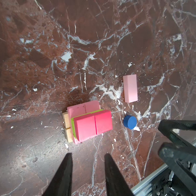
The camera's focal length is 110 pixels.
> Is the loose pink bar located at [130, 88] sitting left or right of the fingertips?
right
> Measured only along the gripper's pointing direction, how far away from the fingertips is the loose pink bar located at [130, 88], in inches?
7.0
